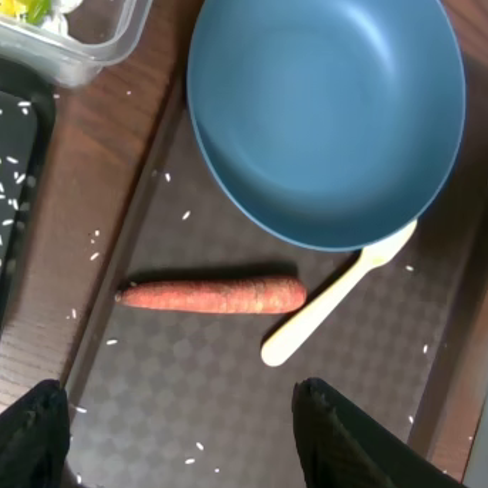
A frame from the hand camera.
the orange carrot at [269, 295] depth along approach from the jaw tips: 8 inches
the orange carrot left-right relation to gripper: Right
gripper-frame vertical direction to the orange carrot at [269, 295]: Down
